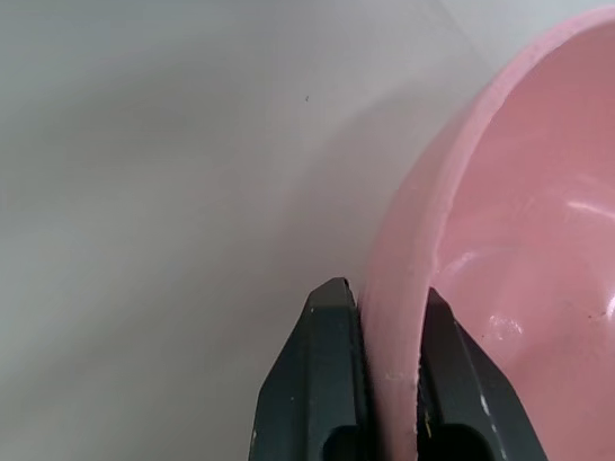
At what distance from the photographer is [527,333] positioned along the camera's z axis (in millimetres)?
130

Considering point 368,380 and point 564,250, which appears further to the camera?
point 564,250

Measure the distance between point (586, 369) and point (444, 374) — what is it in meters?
0.097

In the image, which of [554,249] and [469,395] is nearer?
[469,395]

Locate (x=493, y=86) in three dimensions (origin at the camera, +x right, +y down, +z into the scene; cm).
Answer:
(2.7, -2.1, 6.5)

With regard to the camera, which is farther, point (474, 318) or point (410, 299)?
point (474, 318)

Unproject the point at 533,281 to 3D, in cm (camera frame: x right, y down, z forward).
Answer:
(6.7, 1.5, 12.9)

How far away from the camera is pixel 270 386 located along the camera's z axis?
0.063m

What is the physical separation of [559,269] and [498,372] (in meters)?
0.080

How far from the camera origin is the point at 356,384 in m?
0.062

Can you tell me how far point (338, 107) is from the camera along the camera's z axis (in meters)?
0.145

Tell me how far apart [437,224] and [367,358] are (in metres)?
0.023

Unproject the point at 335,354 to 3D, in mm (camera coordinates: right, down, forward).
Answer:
(4, 18, 64)

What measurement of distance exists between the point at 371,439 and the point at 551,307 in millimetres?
93

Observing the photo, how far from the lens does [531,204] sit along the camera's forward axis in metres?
0.123

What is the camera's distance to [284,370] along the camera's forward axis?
0.213 ft

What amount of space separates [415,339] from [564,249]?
9.4 centimetres

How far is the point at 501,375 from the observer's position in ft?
0.218

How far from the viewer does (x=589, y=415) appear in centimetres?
13.0

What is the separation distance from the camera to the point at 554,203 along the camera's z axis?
0.414 feet

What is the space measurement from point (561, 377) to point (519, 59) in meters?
0.106
